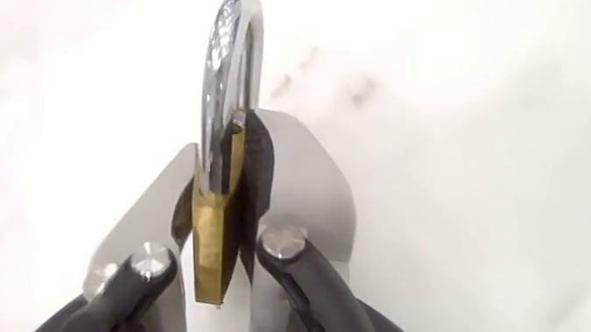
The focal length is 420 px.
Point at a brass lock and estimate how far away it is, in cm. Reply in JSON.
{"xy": [221, 129], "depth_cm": 9.0}
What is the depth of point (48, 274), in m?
0.20
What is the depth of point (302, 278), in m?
0.07
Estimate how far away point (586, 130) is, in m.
0.10
